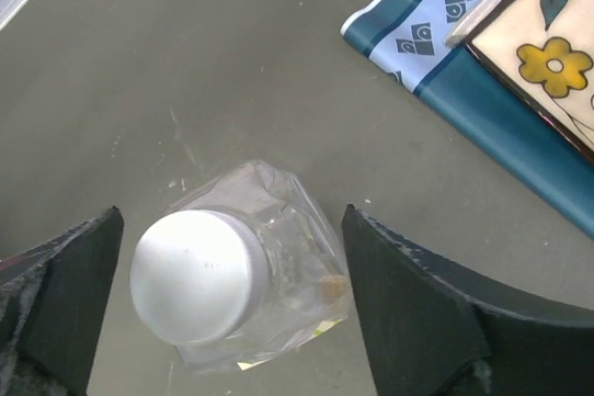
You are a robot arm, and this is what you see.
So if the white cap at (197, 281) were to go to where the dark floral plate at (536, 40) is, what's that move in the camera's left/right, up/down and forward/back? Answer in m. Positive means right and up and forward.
[0.227, 0.122, 0.188]

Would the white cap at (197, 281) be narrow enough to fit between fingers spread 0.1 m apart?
yes

